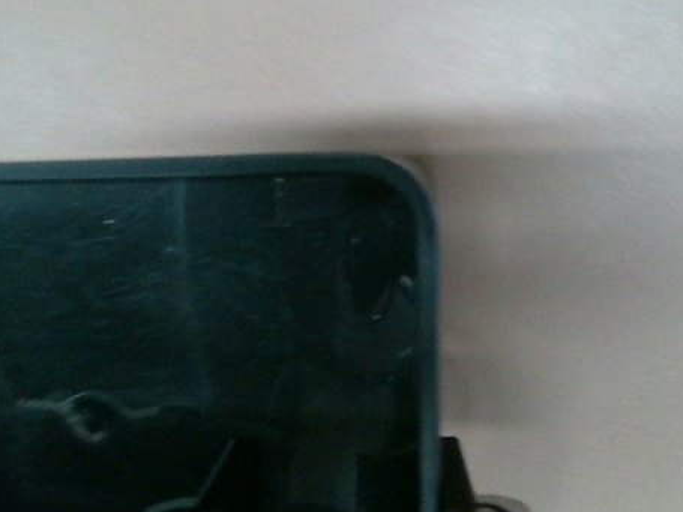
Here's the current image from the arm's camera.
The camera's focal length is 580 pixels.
which of the spot at pixel [33, 93] and the spot at pixel [659, 35] does the camera see from farther away
Options: the spot at pixel [33, 93] | the spot at pixel [659, 35]
the spot at pixel [33, 93]
Depth order question: does the spot at pixel [305, 185] come after the spot at pixel [544, 467] going away from the camera?
Options: No | Yes
No
What distance separates the spot at pixel [245, 92] from the camera?
Options: 0.468 meters | 0.214 meters
0.214 meters
Can you tell how far the wall at [529, 356] is from the camera?
Options: 0.029 meters | 0.056 meters | 0.108 meters | 0.211 meters
0.211 meters
I'm wondering how far the spot at pixel [544, 467] is from the wall at [529, 356].
Options: 0.069 meters | 0.047 meters
0.047 meters
Can you tell how far the spot at pixel [572, 362] is from the camera?
Options: 0.421 meters | 0.207 meters | 0.102 meters
0.207 meters
How far do you reckon the spot at pixel [245, 92] is from the spot at pixel [572, 362]?
Options: 0.155 meters | 0.107 meters | 0.326 meters | 0.225 meters
0.155 meters
